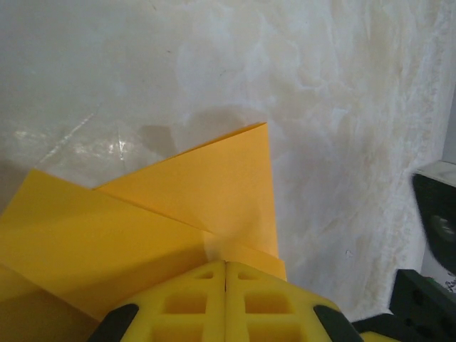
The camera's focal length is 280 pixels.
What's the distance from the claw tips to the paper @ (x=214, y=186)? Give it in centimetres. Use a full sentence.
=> The distance from the fingertips to the paper @ (x=214, y=186) is 3.1cm.
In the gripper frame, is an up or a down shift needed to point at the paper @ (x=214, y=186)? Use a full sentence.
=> In the gripper's own frame, pointing straight at the paper @ (x=214, y=186) requires the gripper to move up.
